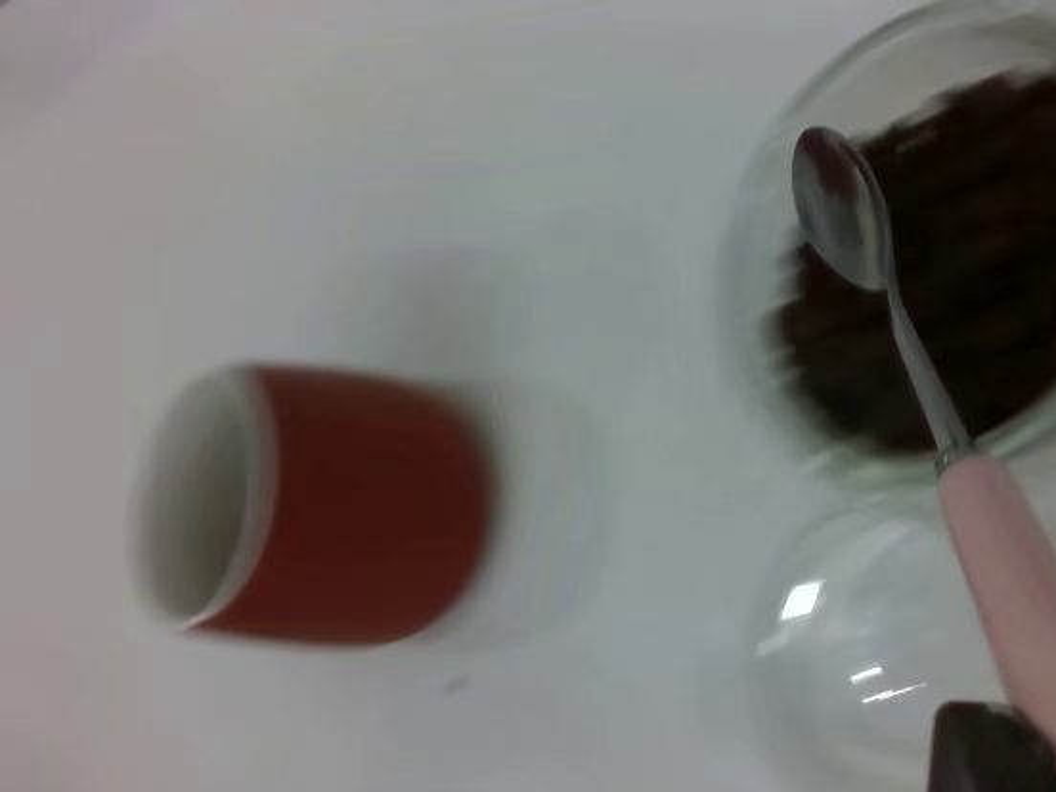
Would the red cup go between two walls 20 centimetres apart? Reply YES or NO.
Answer: YES.
What depth would a depth sensor at the camera report for the red cup (cm)? A rough figure will do.
Answer: Around 34 centimetres.
